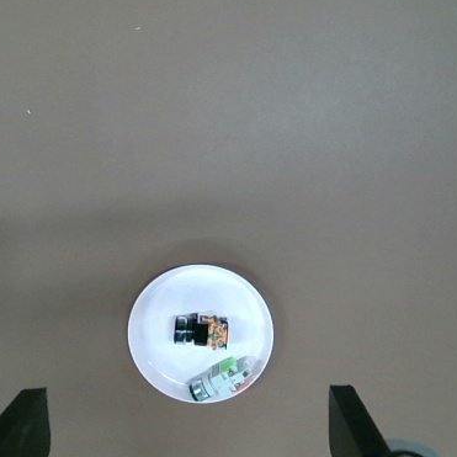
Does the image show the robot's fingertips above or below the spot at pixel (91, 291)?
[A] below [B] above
[A]

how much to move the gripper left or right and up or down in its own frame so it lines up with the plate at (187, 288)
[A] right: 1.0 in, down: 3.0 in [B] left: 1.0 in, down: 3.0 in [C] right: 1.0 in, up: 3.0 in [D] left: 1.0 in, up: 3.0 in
[B]

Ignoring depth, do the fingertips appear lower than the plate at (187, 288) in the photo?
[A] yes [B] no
[A]

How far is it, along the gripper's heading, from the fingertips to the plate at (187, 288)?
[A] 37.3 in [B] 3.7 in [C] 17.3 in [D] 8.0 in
[C]

